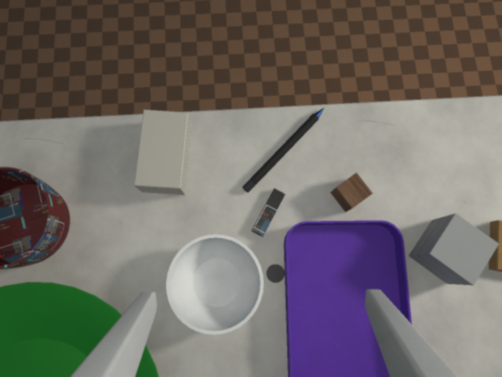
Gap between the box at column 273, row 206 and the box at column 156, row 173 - 7.9 cm
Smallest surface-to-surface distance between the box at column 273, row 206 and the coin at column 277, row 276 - 2.9 cm
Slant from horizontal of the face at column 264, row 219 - 0 deg
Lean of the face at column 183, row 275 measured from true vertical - 39 deg
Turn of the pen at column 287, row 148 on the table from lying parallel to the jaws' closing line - 46 deg
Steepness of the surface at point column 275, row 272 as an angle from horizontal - 0 deg
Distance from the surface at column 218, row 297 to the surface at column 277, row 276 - 6.2 cm
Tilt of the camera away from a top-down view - 12 deg
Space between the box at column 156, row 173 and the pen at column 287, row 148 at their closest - 5.9 cm
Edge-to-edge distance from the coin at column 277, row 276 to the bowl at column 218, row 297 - 1.7 cm
